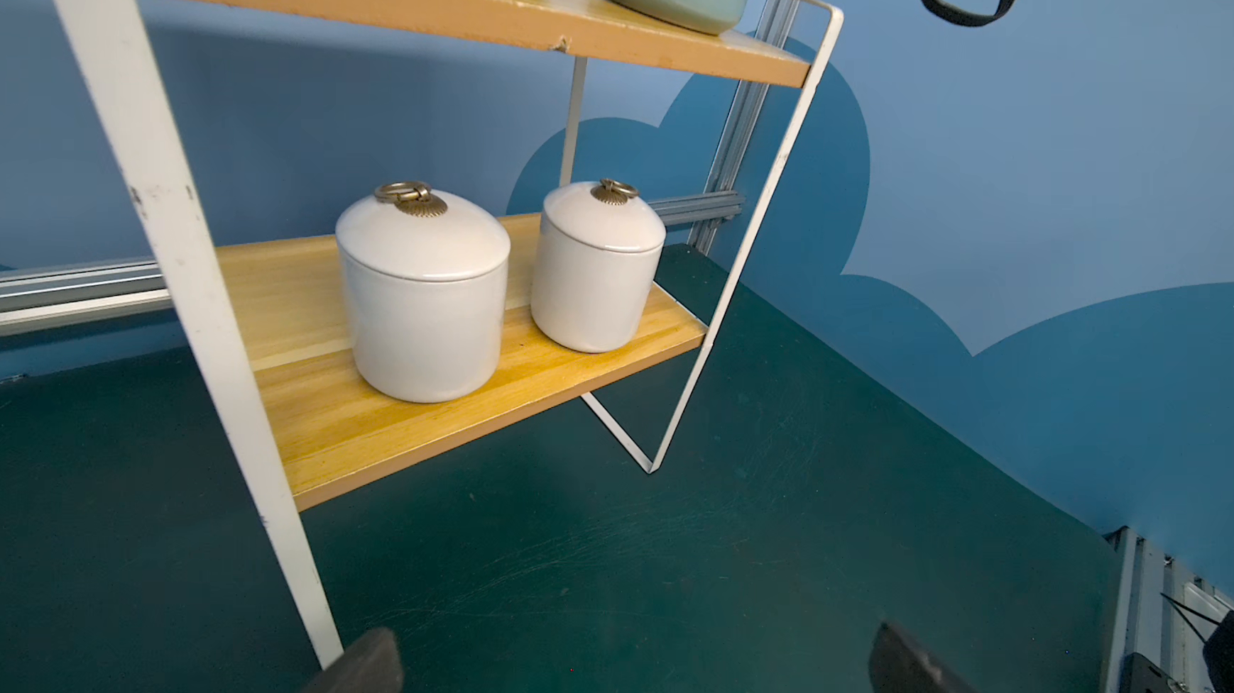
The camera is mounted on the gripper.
Without touching the camera, which way should the white canister @ [422, 245] be moved sideways so that it's centred horizontally in the frame?
a: right
b: left
a
Is the white canister @ [422, 245] under 89 millimetres wide?
a: No
b: Yes
b
